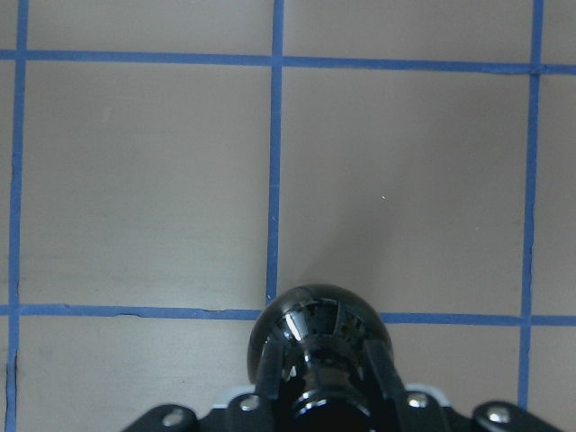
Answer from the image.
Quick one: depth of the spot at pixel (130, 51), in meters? The spot at pixel (130, 51) sits about 0.393 m away.
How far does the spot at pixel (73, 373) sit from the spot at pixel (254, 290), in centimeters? Straight line: 18.9 cm.
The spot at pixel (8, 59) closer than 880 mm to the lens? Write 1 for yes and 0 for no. 1
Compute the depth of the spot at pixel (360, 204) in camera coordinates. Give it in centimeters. Roughly 39.5 cm.
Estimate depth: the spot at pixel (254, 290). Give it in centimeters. About 39.4 cm.
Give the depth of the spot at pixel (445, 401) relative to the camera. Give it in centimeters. 39.4 cm.
